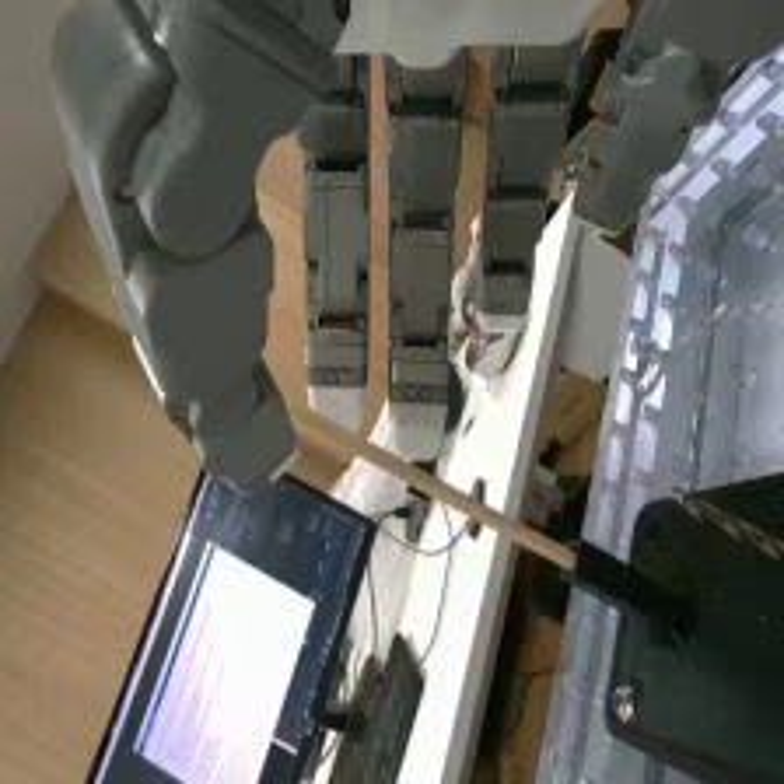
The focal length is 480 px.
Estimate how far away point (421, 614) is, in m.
0.714
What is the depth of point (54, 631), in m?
2.256
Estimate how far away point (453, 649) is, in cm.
55.4
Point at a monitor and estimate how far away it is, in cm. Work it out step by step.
Pixel: (236, 663)
Edges: (153, 615), (330, 681)
Apparent size = sqrt((330 - 153)^2 + (681 - 615)^2) = 189 px
Real size ≈ 32.1 cm
Distance = focal length * real size / apparent size = 480 * 32.1 / 189 = 81.5 cm
